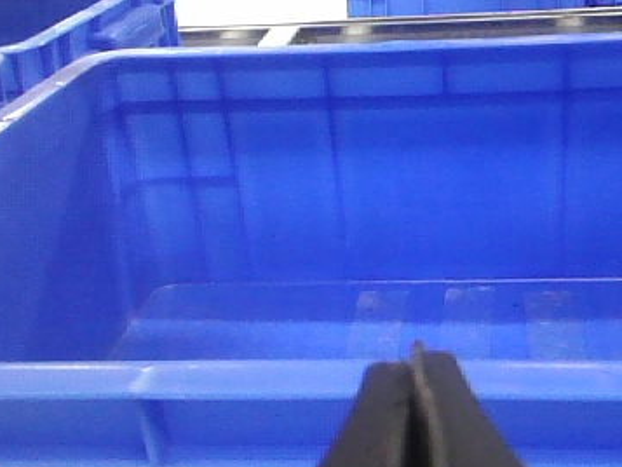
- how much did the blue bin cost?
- Can't tell the price from a photo.
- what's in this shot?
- A view into a blue plastic bin, with a dark gripper at the bottom edge and more blue plastic behind it.
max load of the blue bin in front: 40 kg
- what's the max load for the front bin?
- It's 40 kg.
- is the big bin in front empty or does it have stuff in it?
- The part of it in view looks empty.
